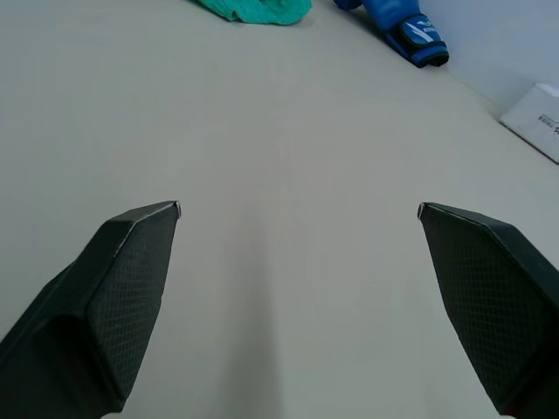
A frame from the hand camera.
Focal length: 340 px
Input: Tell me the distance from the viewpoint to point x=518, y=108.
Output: Measured from the camera, point x=518, y=108 is 0.532 m away.
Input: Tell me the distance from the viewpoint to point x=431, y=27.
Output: Measured from the camera, point x=431, y=27 is 0.635 m away.
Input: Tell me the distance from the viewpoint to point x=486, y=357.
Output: Measured from the camera, point x=486, y=357 is 0.069 m away.
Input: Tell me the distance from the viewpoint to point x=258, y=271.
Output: Measured from the camera, point x=258, y=271 is 0.159 m away.
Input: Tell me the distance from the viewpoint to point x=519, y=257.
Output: Measured from the camera, point x=519, y=257 is 0.063 m away.
